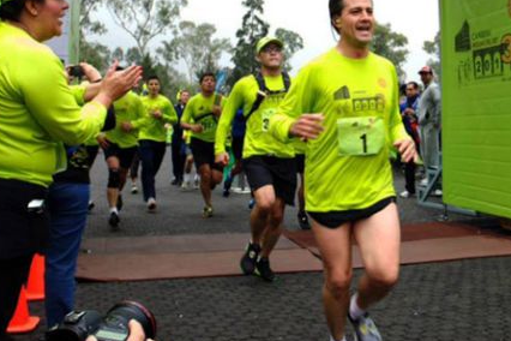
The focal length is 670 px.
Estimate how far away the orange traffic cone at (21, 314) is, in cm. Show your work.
Edges: (25, 289), (8, 333)
Physical size ≈ 32.6 cm
Apparent size = √((25 − 8)² + (333 − 289)²) = 47 px
Depth = focal length × physical size ÷ apparent size = 670 × 32.6 ÷ 47 = 464.7 cm
